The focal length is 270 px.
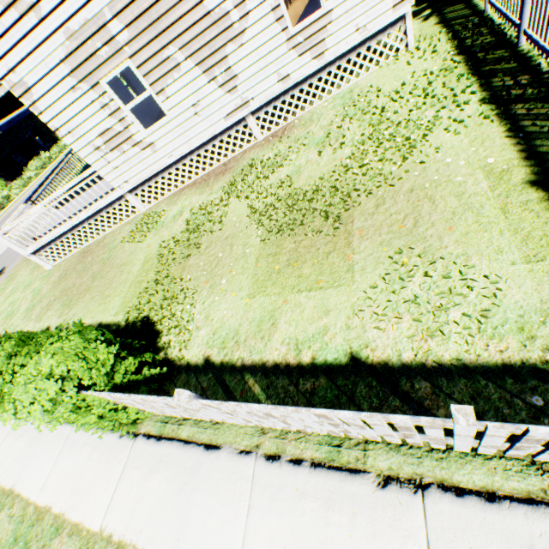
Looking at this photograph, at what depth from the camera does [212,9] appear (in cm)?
670

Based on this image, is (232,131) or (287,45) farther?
(232,131)

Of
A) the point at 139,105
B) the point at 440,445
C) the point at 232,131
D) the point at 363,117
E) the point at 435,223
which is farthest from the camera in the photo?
the point at 139,105

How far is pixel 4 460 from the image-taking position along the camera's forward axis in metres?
5.45

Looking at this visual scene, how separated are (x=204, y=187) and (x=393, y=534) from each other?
29.4 ft

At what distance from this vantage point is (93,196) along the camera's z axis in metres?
11.2

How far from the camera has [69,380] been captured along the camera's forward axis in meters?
3.49

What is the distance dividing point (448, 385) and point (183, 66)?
30.2 ft

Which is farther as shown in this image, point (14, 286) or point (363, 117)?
point (14, 286)

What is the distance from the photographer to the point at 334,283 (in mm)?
4395

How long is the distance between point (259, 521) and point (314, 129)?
842cm

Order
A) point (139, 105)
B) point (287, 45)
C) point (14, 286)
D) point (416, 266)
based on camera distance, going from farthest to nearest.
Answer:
1. point (139, 105)
2. point (14, 286)
3. point (287, 45)
4. point (416, 266)

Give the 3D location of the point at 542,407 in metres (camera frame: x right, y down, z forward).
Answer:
(2.47, 1.22, 2.53)

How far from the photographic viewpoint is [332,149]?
22.1ft

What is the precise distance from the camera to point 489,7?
23.1 ft

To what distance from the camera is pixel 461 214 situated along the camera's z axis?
4.07 m

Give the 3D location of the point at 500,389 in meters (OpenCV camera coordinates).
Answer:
(2.25, 1.14, 2.73)

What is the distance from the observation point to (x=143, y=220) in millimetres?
9508

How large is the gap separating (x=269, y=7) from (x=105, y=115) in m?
5.30

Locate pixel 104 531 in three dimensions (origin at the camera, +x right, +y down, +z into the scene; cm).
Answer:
(-227, 342, 366)

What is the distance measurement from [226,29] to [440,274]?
7.87 metres

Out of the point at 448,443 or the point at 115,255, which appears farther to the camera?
the point at 115,255

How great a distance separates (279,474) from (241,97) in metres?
9.07
